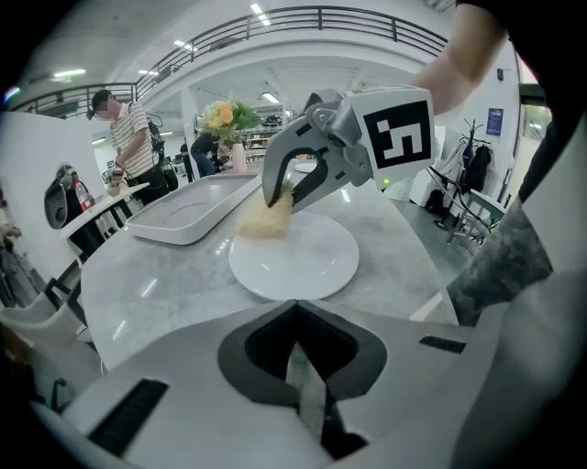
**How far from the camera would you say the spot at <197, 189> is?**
369 mm

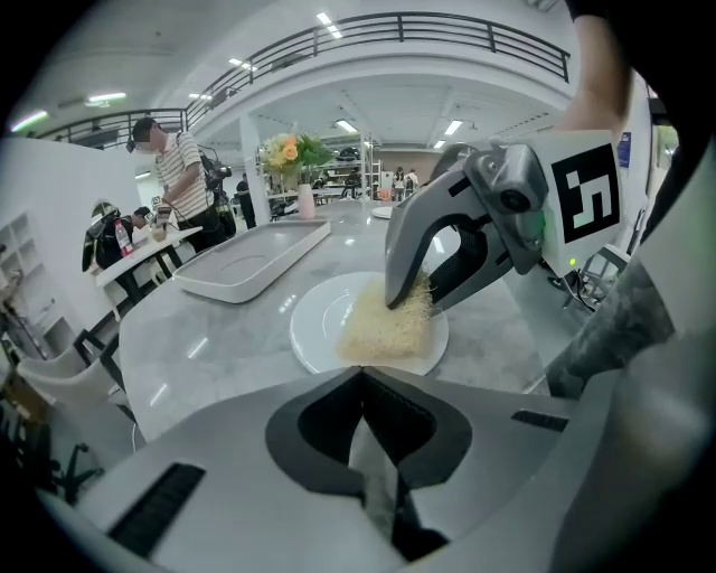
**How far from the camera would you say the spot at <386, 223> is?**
493 mm

